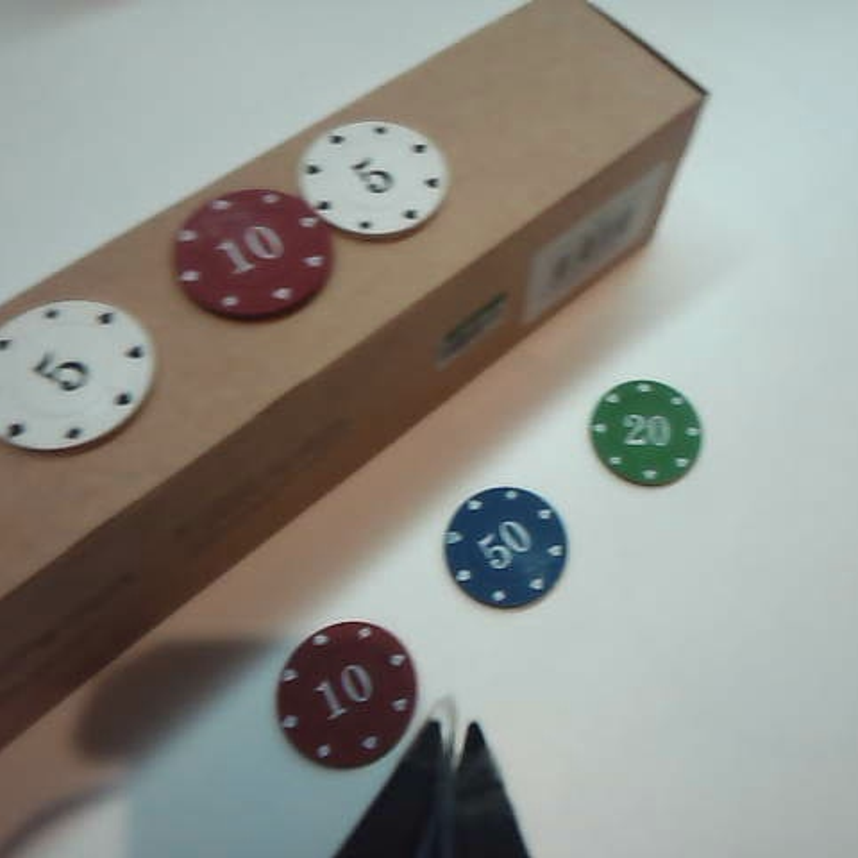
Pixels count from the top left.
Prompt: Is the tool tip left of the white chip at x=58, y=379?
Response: nope

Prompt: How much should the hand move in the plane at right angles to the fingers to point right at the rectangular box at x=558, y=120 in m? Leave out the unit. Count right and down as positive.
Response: [0.016, -0.044]

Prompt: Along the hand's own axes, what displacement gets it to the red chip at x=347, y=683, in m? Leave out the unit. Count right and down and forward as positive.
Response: [-0.042, 0.093, 0.100]

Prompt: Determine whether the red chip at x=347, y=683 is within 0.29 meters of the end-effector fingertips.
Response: yep

